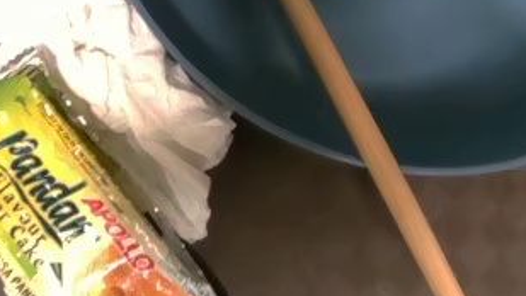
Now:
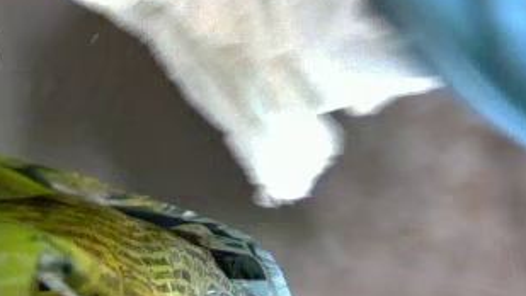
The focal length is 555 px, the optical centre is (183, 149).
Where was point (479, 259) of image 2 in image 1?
[380, 273]
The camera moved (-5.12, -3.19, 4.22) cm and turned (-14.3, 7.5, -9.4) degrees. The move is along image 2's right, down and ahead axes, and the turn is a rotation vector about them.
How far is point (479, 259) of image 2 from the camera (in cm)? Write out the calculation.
In image 1: (380, 273)
Lens distortion: small
Corrected for the turn = (380, 273) rotated by (14.3, -7.5, 9.4) degrees = (287, 154)
Disparity in x = 287 - 479 = -192 px
Pixels from centre = 287 - 183 = 104 px
Depth = (focal length · move right - pixels from centre · move ahead) / disparity = (555 · (-5.12) - 104 · 4.22) / (-192) = (-2841.6 - 438.88) / (-192) = -3280.48 / (-192) = 17.1 cm
